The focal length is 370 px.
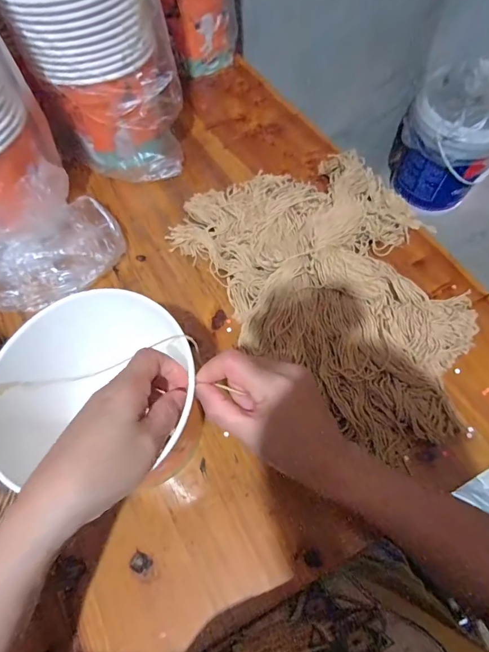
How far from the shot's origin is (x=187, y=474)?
374 mm

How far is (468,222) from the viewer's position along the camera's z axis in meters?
1.467

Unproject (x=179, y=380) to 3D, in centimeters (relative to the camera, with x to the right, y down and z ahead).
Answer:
(-5.1, 4.4, 29.2)

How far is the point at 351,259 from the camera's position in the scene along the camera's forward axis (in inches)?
16.72

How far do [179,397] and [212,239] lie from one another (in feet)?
0.911

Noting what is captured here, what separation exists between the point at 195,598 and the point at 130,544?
0.078 metres

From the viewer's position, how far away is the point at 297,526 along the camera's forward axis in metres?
0.345

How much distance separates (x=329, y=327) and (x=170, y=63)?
408mm

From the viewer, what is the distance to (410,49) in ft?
3.554

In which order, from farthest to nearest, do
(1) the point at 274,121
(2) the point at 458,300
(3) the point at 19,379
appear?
(1) the point at 274,121 > (2) the point at 458,300 > (3) the point at 19,379

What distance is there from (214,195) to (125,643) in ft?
1.671

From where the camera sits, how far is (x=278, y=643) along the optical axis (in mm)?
259

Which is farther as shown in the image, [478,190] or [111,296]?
[478,190]

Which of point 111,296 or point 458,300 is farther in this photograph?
point 458,300

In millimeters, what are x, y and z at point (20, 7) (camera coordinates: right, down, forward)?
(-242, -344, 418)

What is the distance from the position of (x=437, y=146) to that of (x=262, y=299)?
1.037m

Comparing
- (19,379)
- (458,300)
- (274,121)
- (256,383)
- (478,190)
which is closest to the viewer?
(256,383)

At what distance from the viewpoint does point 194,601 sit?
0.323 metres

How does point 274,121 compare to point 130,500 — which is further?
point 274,121

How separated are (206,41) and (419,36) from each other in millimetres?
740

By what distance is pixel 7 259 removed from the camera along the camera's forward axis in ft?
1.522

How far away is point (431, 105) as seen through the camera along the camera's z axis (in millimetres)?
1098

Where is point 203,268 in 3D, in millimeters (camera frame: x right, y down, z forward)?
(-53, -74, 491)
